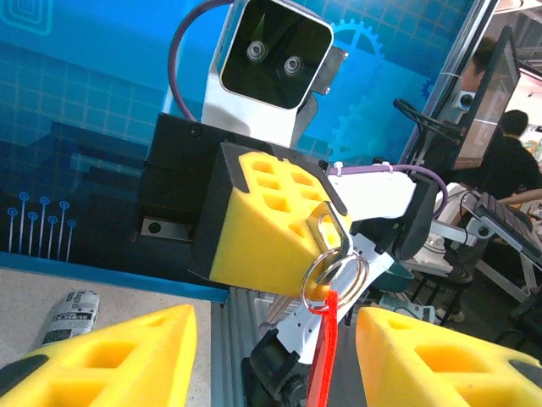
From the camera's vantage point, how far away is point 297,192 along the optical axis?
12.9cm

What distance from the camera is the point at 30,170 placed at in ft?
2.064

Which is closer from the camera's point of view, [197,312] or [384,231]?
[384,231]

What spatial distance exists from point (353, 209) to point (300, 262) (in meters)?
0.273

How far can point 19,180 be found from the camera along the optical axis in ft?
2.079

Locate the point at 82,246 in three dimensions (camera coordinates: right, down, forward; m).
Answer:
(-0.407, 0.093, 0.707)

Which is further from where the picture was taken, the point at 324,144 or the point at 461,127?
the point at 324,144

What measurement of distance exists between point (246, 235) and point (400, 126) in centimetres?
69.4

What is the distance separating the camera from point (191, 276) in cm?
77.8

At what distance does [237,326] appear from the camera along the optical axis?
2.280 feet

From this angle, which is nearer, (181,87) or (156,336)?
(156,336)

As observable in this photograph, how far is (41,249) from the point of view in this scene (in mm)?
696

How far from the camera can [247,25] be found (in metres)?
0.132

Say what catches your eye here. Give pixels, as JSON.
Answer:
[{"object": "thin steel keyring", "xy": [334, 271]}]

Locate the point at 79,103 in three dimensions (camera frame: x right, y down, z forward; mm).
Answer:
(-350, -182, 596)

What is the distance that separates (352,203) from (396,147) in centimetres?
43.9

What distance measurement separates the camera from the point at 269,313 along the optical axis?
1.984ft

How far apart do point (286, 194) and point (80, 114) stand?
62.1cm
